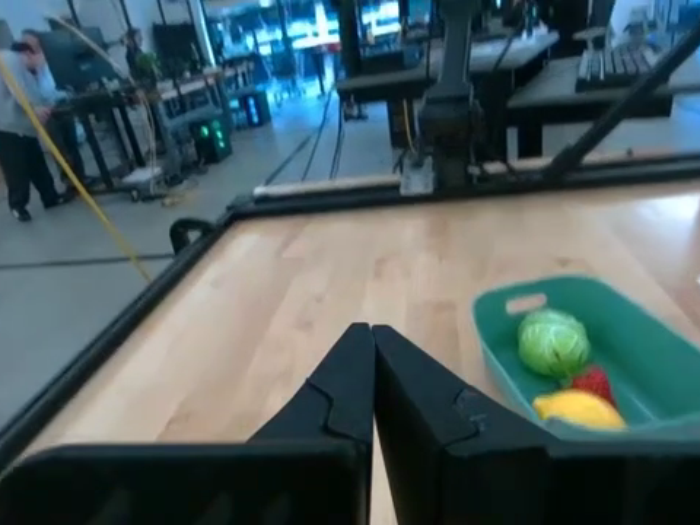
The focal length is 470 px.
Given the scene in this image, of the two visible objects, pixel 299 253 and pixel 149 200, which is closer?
pixel 299 253

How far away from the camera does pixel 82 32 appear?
12.716 ft

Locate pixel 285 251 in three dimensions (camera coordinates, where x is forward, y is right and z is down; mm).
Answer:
(656, -91, -15)

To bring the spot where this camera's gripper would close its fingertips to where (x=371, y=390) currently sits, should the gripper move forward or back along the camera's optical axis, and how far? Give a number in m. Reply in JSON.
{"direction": "back", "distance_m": 0.035}

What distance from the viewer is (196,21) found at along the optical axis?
179.42 inches

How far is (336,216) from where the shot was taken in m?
0.75

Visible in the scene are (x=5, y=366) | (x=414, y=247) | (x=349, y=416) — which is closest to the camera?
(x=349, y=416)

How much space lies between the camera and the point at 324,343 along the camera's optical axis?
1.469 feet

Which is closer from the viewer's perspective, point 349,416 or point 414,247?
point 349,416

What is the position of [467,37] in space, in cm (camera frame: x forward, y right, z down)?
(72.1, 17.7, -34.1)

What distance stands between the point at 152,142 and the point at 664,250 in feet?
14.01

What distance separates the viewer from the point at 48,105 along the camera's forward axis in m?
3.83

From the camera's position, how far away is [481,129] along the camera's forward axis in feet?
2.33

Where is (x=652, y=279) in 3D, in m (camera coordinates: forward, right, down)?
(0.461, 0.290, 0.016)

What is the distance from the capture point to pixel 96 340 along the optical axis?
480 mm

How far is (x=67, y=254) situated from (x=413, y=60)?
9.978 feet

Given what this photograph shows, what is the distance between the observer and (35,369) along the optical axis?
6.580 ft

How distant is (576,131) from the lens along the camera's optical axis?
1.01 metres

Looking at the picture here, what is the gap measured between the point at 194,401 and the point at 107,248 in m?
3.25

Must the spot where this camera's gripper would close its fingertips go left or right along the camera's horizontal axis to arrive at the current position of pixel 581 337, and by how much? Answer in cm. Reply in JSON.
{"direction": "right", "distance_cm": 15.6}

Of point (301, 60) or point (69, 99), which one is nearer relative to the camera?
point (69, 99)

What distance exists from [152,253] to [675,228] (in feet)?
9.71

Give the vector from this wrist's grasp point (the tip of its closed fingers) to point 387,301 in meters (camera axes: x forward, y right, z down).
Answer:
(0.391, 0.033, 0.021)

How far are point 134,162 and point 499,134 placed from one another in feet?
13.64

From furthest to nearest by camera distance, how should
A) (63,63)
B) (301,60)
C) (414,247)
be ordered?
(301,60) → (63,63) → (414,247)

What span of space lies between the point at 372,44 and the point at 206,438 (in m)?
1.12

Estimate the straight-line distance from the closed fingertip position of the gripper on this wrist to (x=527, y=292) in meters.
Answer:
0.29
